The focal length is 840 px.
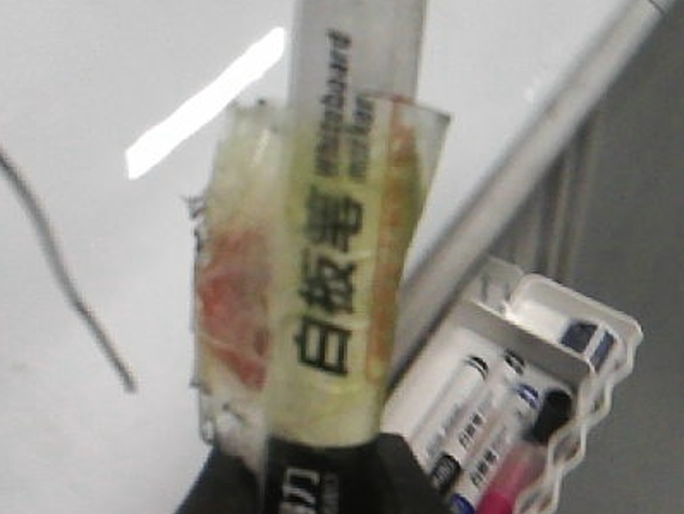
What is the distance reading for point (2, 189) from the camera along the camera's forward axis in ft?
0.72

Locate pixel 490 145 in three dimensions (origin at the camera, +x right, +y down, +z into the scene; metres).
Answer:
(0.061, -0.046, 0.349)

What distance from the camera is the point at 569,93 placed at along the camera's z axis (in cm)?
38.5

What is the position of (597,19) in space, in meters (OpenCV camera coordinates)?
(0.122, -0.113, 0.412)

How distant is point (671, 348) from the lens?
49.34 inches

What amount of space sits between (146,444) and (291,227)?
15.7 cm

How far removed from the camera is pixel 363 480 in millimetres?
102

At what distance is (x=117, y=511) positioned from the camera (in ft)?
0.75

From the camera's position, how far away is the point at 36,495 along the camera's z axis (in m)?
0.22

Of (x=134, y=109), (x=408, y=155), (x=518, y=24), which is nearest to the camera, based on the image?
(x=408, y=155)

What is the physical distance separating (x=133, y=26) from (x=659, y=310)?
3.710 feet

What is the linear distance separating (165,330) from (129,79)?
0.07 m

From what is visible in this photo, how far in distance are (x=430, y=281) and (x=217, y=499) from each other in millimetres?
227

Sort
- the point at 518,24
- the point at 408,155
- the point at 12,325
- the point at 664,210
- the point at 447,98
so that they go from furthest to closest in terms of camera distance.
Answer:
the point at 664,210 → the point at 518,24 → the point at 447,98 → the point at 12,325 → the point at 408,155

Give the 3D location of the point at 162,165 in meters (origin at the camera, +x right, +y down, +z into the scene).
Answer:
(-0.054, -0.027, 0.251)

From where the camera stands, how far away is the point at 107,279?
0.23 metres

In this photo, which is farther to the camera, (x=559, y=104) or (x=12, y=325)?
(x=559, y=104)

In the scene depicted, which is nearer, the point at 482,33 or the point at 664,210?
the point at 482,33

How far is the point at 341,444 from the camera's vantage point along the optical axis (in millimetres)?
100

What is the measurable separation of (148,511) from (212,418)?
0.14 meters

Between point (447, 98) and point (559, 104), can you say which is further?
point (559, 104)

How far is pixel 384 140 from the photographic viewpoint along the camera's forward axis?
0.10 metres

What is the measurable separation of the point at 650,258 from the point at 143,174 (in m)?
1.11
